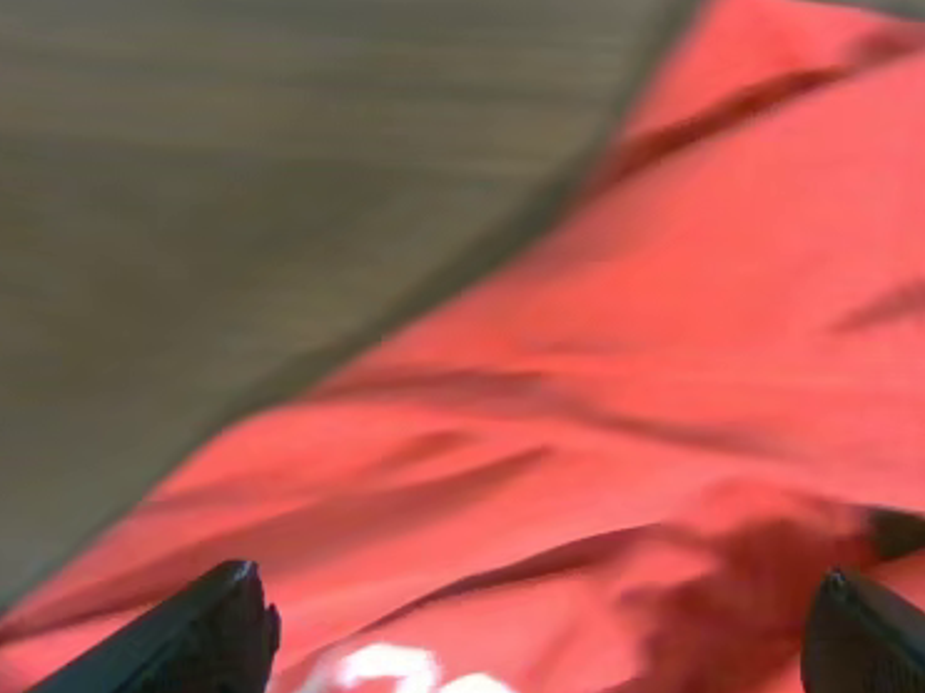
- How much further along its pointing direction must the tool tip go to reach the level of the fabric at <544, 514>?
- 6.0 in
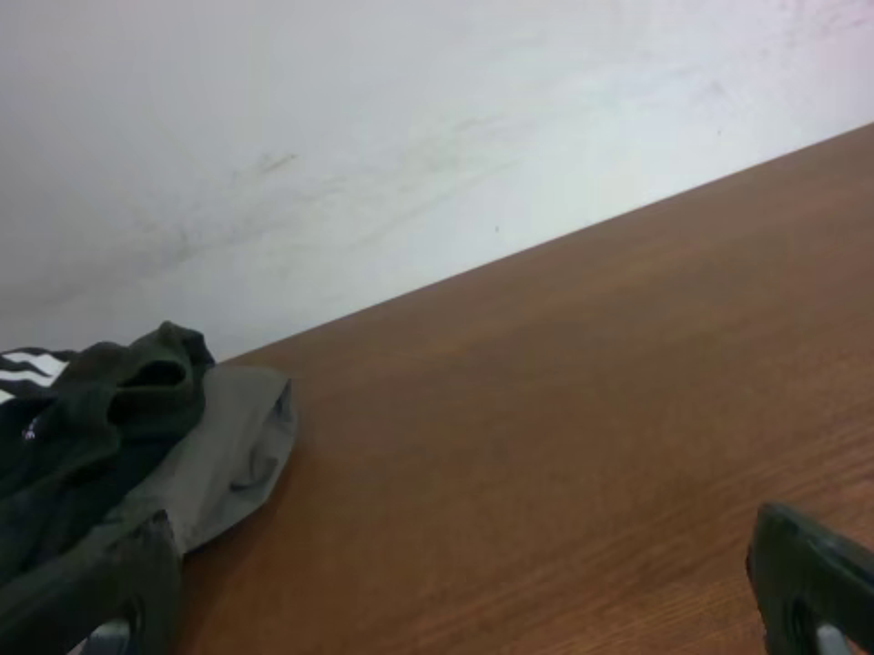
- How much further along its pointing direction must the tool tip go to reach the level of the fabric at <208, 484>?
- 8.0 in
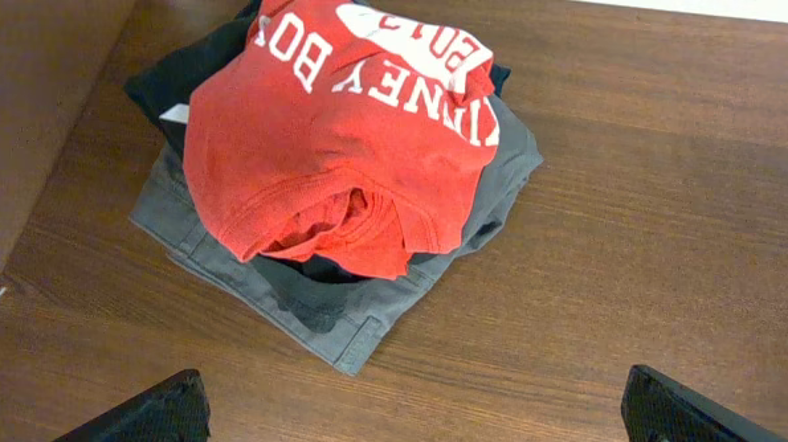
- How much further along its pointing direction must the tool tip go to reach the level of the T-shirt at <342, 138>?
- 8.0 in
